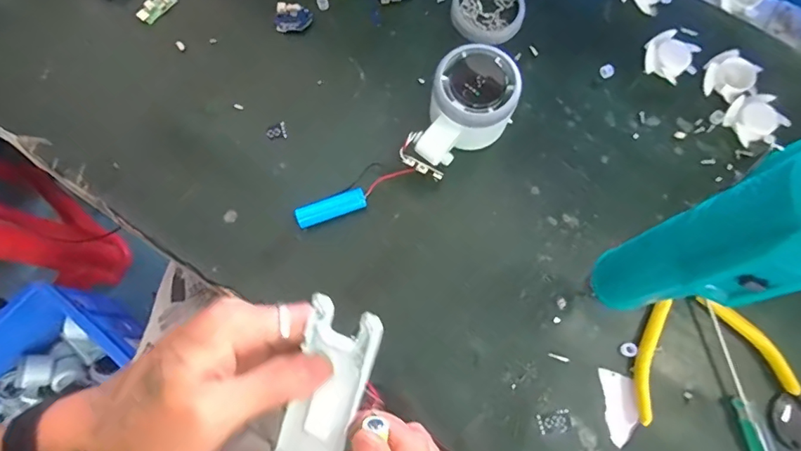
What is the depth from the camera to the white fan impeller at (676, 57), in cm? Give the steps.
Edge pixels: (645, 50), (701, 50)
True size across the view ≈ 4.4 cm
Size in the image = 701 - 645 = 56 px
Focal length ≈ 490 px
Depth = focal length * true size / size in the image = 490 * 4.4 / 56 = 38.5 cm
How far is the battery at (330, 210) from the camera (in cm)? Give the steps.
Edge pixels: (295, 220), (365, 195)
True size across the view ≈ 5.3 cm
Size in the image = sqrt((365 - 295)^2 + (220 - 195)^2) = 74 px
Depth = focal length * true size / size in the image = 490 * 5.3 / 74 = 35.1 cm
